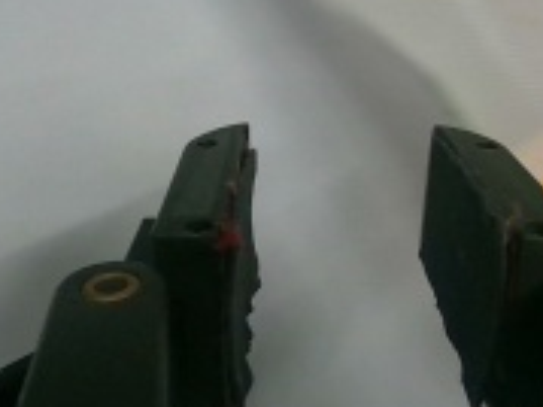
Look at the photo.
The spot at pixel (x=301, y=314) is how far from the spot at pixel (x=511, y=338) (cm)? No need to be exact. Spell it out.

Six centimetres.

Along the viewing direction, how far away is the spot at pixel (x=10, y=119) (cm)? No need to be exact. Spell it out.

Fourteen centimetres.

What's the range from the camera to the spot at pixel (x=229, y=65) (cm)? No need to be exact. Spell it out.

Sixteen centimetres.

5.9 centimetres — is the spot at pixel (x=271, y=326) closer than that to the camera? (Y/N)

N.

